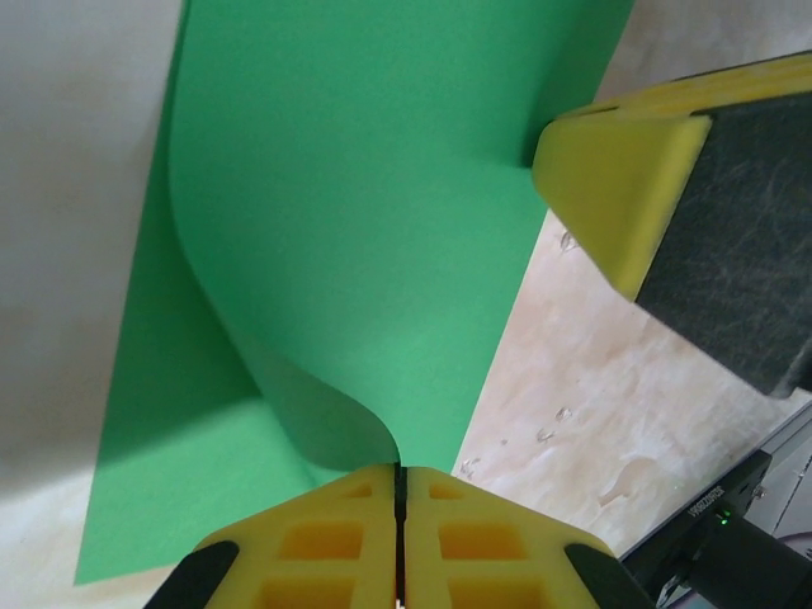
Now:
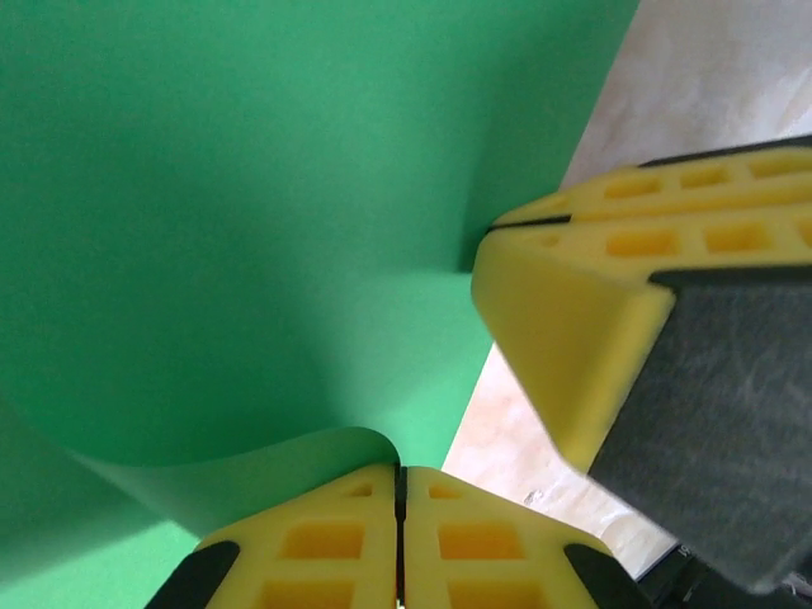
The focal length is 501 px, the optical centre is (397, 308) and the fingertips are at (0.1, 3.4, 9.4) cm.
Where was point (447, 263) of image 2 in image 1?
[511, 157]
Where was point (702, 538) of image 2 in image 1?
[730, 351]
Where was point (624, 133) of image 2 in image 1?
[656, 58]
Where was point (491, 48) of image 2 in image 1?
out of view
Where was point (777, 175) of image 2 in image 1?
[789, 67]
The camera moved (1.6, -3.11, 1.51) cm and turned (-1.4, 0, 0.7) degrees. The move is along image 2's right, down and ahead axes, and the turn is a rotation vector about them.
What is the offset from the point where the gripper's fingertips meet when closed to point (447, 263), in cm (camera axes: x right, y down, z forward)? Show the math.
Same point in image 1: (511, 157)
Lens distortion: small
With the camera's turn undone = (511, 157) rotated by (1.4, 0, -0.7) degrees = (510, 142)
Parallax in y = 142 - 263 = -121 px
Pixels from centre = 142 - 308 = -166 px
Depth = (focal length × move down - pixels from centre × move ahead) / parallax = (501 × (-3.11) - (-166) × 1.51) / (-121) = (-1558.11 - (-250.66)) / (-121) = -1307.45 / (-121) = 10.8 cm
Right of the camera = (x - centre x) × depth / focal length = (447 - 397) × 10.8 / 501 = 1.1 cm
Down from the camera = (y - centre y) × depth / focal length = (263 - 308) × 10.8 / 501 = -1.0 cm
Offset = (right, down, depth) - fingertips = (1.1, -1.0, 10.8) - (0.1, 3.4, 9.4) = (1.0, -4.4, 1.4) cm
Would closing now pinch that exact spot? no
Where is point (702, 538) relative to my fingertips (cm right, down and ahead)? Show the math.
Same point in image 1: (730, 351)
Lens distortion: small
With the camera's turn undone = (730, 351) rotated by (1.4, 0, -0.7) degrees = (730, 335)
Parallax in y = 335 - 538 = -203 px
Pixels from centre = 335 - 308 = 27 px
Depth = (focal length × move down - pixels from centre × move ahead) / parallax = (501 × (-3.11) - 27 × 1.51) / (-203) = (-1558.11 - 40.77) / (-203) = -1598.88 / (-203) = 7.9 cm
Right of the camera = (x - centre x) × depth / focal length = (702 - 397) × 7.9 / 501 = 4.8 cm
Down from the camera = (y - centre y) × depth / focal length = (538 - 308) × 7.9 / 501 = 3.6 cm
Offset = (right, down, depth) - fingertips = (4.8, 3.6, 7.9) - (0.1, 3.4, 9.4) = (4.7, 0.2, -1.5) cm
Would closing now pinch that exact spot? maybe
